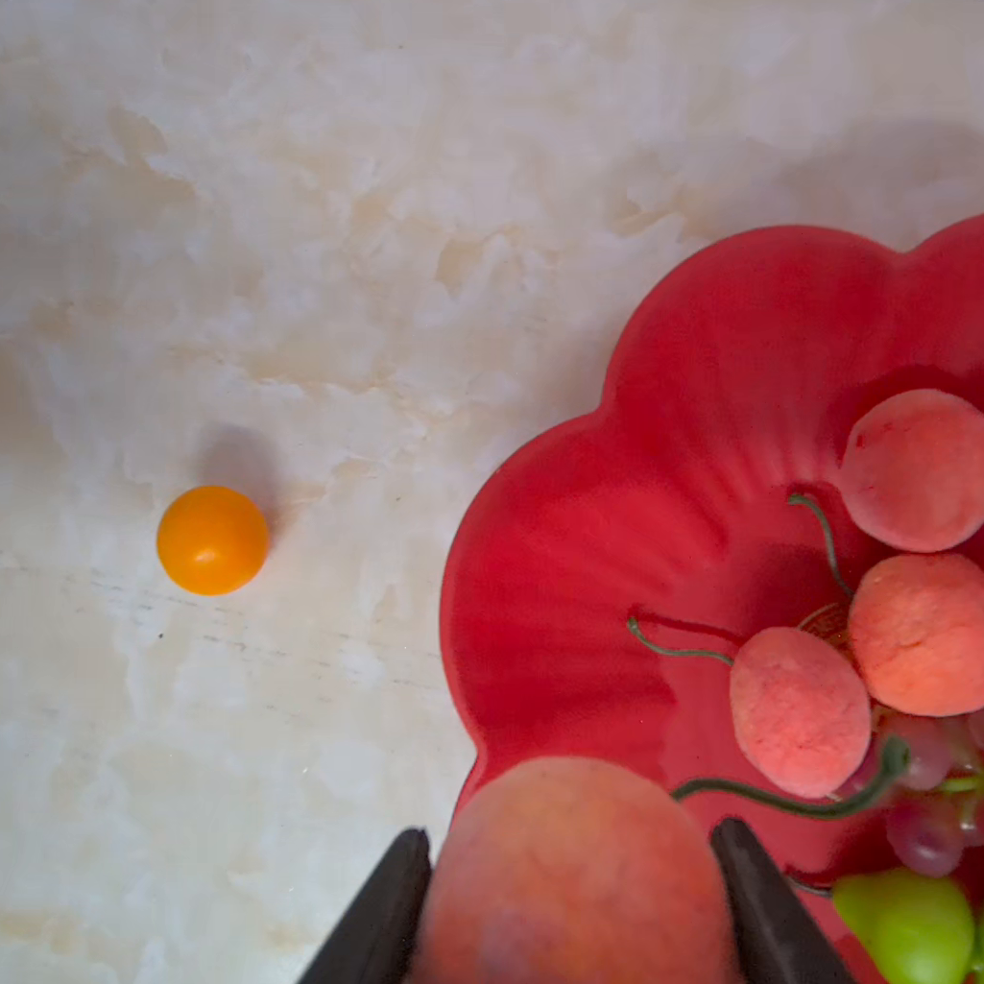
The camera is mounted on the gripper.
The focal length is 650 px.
Question: In pixel coordinates, is x of the peach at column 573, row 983 minus x of the orange at column 215, row 531 negative or positive?
Answer: Positive.

Question: Is pulling the orange at column 215, row 531 to the left in the photo a way to move it away from the peach?
Answer: Yes.

Question: In a camera coordinate system whose z axis points into the scene, would the peach sit at a higher z than the orange at column 215, row 531?
Answer: No.

